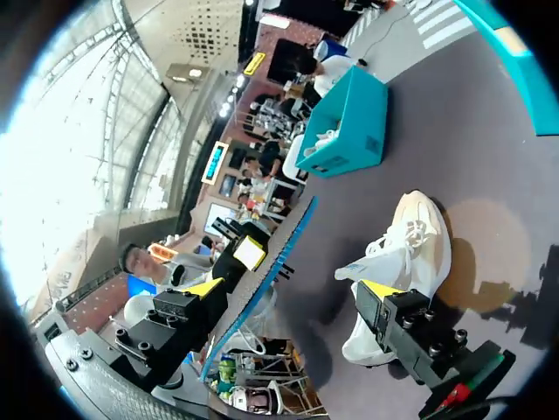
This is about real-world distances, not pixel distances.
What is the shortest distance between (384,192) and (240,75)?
673.2 centimetres

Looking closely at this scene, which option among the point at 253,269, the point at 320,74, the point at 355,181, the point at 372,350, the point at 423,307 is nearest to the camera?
the point at 423,307

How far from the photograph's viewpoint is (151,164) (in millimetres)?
4586

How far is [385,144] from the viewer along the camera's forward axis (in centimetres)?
42.6

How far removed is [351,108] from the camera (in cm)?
39.8

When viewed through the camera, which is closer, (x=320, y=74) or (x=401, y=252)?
(x=401, y=252)

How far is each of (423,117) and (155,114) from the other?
22.755ft

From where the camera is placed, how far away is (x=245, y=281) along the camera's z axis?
0.16 metres

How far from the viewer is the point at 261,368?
5.214 feet

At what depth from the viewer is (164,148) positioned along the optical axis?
15.819 feet

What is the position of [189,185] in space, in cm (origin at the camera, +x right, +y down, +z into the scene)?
(-374.1, -107.3, 596.1)

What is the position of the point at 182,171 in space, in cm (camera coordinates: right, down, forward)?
(-390.6, -156.8, 557.9)

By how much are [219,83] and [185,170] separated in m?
3.31

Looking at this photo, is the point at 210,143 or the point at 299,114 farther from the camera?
the point at 210,143

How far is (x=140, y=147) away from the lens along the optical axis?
3.99 metres

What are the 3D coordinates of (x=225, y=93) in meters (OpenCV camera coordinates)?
(-2.278, -4.195, 5.027)

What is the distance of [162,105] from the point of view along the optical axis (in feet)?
14.06

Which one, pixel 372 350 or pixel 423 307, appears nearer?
pixel 423 307

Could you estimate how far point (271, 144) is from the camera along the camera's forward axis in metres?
3.38

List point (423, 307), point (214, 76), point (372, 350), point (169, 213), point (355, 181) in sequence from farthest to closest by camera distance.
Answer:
point (169, 213) → point (214, 76) → point (355, 181) → point (372, 350) → point (423, 307)

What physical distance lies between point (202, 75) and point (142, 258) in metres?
6.61

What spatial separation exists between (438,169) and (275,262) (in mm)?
336

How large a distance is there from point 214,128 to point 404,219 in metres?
6.74
